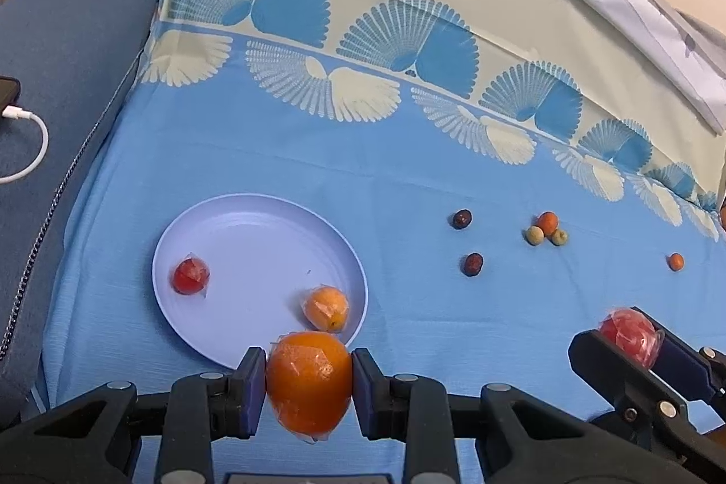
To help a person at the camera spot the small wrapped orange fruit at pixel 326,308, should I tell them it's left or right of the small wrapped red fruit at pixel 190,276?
right
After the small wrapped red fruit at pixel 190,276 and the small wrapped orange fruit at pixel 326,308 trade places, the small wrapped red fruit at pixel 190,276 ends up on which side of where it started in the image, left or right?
right
